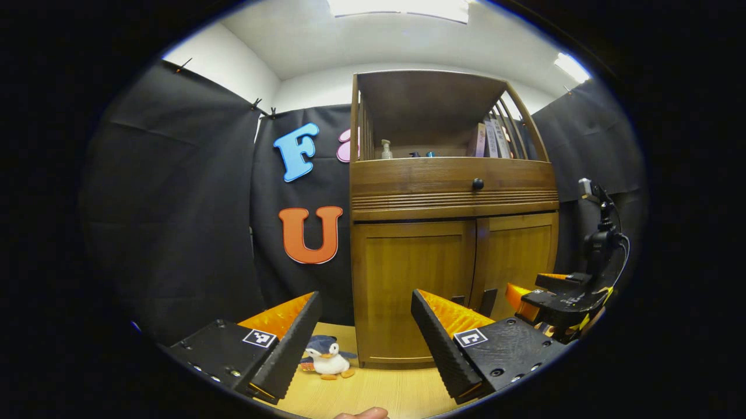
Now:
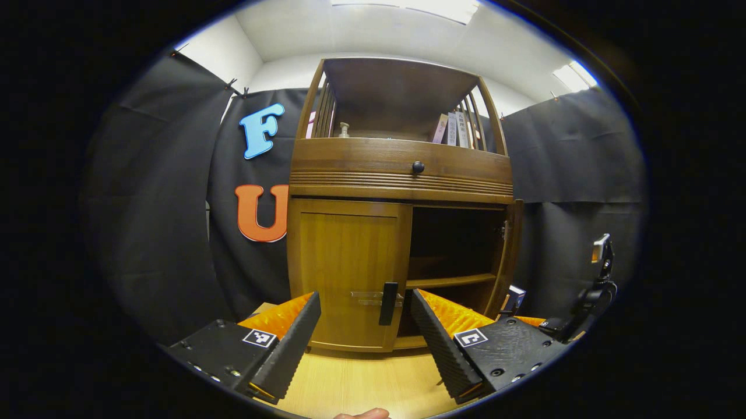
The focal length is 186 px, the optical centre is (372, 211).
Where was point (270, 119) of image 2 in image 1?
[306, 139]
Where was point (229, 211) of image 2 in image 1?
[274, 235]
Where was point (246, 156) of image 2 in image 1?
[286, 179]
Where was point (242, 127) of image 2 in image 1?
[277, 149]
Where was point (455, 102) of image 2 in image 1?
[487, 108]
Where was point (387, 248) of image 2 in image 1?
[453, 265]
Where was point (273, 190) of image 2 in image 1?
[318, 212]
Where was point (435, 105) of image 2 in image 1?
[468, 114]
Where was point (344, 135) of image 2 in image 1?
[387, 153]
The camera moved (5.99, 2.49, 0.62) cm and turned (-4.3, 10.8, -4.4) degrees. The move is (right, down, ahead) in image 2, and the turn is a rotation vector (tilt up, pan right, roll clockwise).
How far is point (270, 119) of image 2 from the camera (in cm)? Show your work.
Match in image 1: (306, 139)
Lens distortion: too large to triangulate
Depth by eye ≈ 73.6 cm
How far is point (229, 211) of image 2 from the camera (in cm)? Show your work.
Match in image 1: (274, 235)
Lens distortion: too large to triangulate
Depth by eye ≈ 67.0 cm
